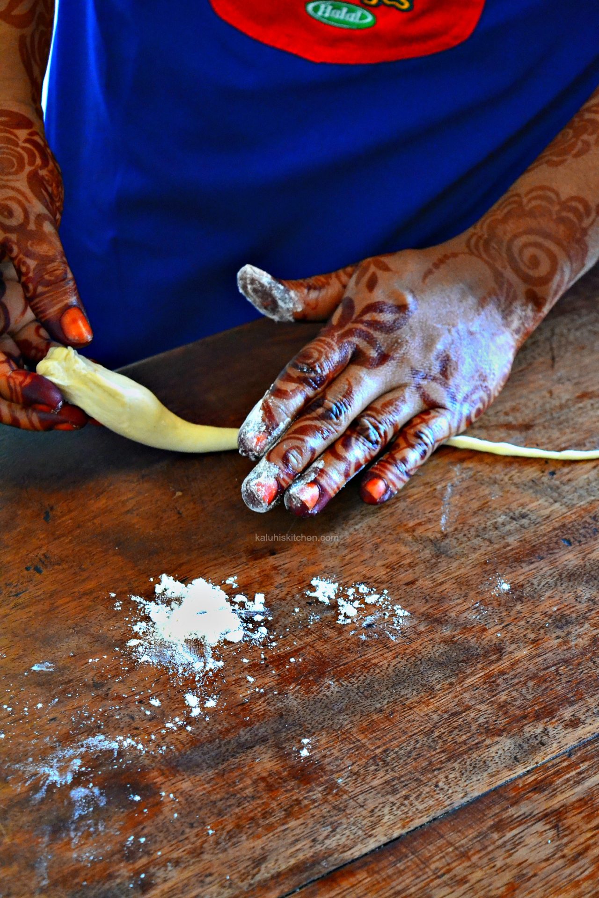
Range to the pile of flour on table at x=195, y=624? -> 519 millimetres
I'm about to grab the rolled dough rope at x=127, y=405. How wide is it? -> 30 millimetres
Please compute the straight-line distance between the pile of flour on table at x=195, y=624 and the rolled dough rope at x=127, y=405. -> 137 millimetres
